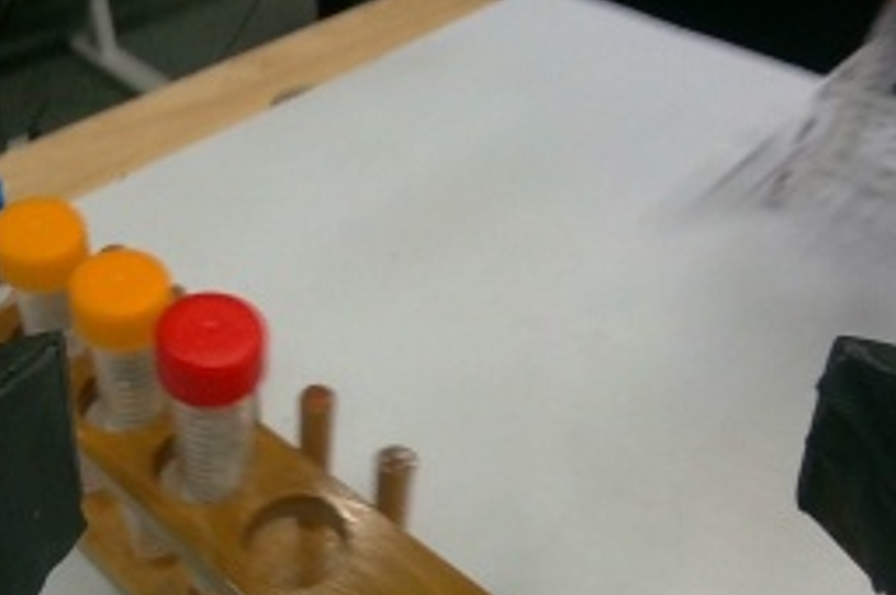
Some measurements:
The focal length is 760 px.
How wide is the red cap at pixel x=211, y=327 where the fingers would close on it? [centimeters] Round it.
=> The red cap at pixel x=211, y=327 has a width of 2 cm.
